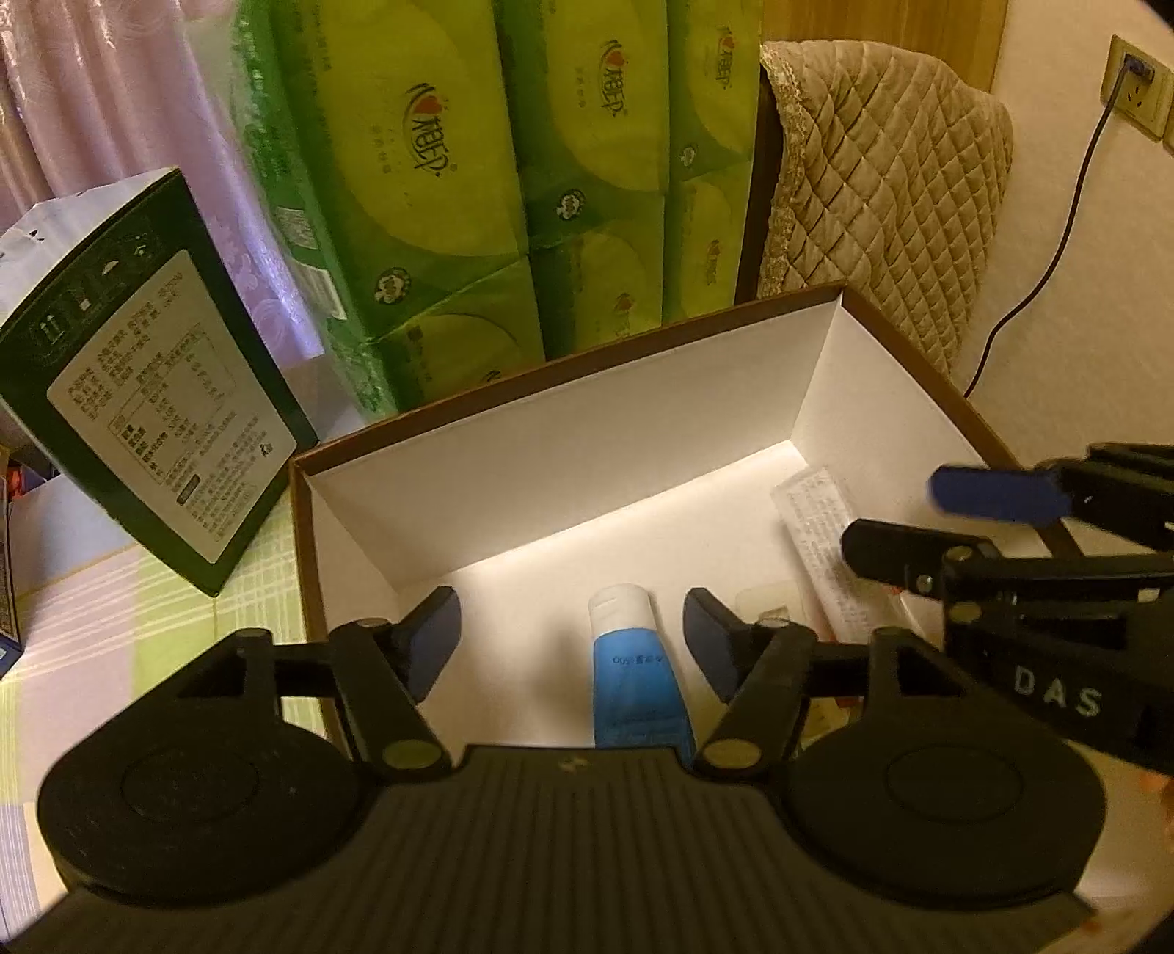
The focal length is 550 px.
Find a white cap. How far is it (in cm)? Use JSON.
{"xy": [623, 610], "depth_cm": 24.0}
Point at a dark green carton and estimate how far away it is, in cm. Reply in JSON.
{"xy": [140, 397], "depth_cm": 18.9}
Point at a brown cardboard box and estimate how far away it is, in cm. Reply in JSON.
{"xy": [558, 448], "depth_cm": 22.6}
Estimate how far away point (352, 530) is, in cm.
21.4
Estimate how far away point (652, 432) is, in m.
0.246
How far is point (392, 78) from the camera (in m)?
0.131
